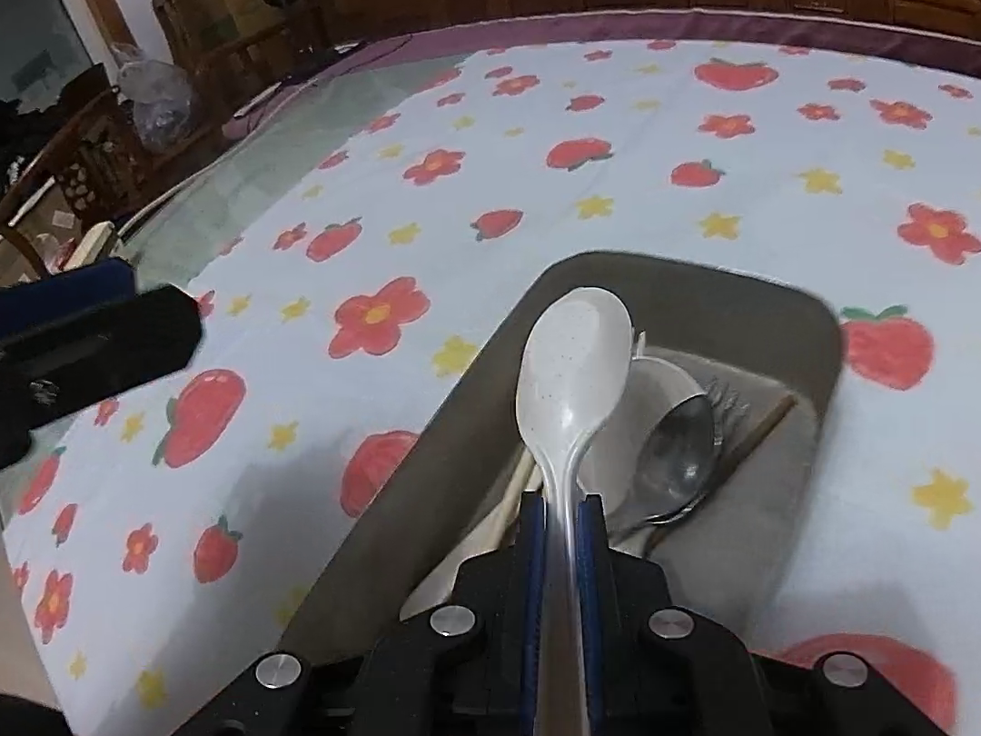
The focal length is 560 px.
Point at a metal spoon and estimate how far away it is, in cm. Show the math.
Pixel: (681, 449)
Endpoints: (648, 525), (707, 396)
Size in the image = √((707 − 648)² + (525 − 396)²) = 142 px
Actual size ≈ 5.0 cm
Depth = focal length × actual size / size in the image = 560 × 5.0 / 142 = 19.7 cm
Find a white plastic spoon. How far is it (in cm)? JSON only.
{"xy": [580, 342], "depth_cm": 14.2}
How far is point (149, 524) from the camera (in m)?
0.259
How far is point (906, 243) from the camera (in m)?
0.266
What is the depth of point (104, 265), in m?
0.139
